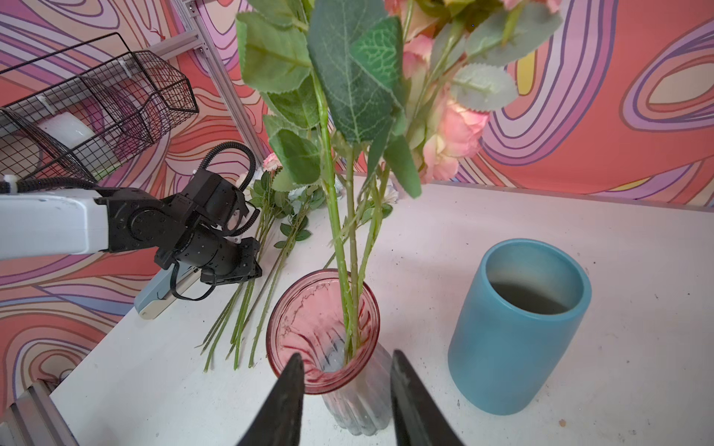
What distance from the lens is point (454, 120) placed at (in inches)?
5.02

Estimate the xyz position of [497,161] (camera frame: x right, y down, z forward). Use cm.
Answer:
(34.5, -12.8, 56.3)

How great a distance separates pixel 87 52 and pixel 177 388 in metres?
0.618

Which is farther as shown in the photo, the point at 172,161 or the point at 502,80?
the point at 172,161

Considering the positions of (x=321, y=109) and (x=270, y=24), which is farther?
(x=321, y=109)

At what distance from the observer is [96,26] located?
499 mm

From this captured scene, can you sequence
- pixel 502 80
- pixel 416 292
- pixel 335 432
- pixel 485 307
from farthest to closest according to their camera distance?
1. pixel 416 292
2. pixel 335 432
3. pixel 485 307
4. pixel 502 80

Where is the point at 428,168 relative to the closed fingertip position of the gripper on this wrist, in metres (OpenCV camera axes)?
(0.046, -0.079, 0.045)

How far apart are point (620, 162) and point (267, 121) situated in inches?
24.77

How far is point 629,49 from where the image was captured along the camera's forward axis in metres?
0.373

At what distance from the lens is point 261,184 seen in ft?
2.189

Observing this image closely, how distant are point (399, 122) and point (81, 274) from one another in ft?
2.463

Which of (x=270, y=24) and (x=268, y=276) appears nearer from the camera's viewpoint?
(x=270, y=24)

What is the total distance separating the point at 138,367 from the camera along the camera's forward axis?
0.471 m

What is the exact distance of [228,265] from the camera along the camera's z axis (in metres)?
0.418

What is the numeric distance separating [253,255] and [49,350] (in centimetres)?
49.3

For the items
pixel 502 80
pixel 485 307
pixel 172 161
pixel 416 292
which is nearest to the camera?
pixel 502 80

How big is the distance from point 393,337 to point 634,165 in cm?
52.4

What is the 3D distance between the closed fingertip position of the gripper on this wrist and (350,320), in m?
0.121

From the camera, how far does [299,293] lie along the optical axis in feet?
0.826

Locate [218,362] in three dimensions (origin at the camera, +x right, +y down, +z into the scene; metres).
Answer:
(-0.223, 0.231, 0.440)

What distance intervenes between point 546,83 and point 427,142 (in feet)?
1.567

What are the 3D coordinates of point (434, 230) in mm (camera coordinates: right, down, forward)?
(189, 15, 526)

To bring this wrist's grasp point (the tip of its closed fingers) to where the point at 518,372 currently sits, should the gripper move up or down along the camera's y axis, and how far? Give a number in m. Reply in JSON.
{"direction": "down", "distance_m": 0.075}

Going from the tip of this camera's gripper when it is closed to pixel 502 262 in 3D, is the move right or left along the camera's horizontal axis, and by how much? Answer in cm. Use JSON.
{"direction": "right", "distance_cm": 14.5}

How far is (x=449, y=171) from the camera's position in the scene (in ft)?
0.475

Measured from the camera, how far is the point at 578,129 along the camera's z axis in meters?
0.460
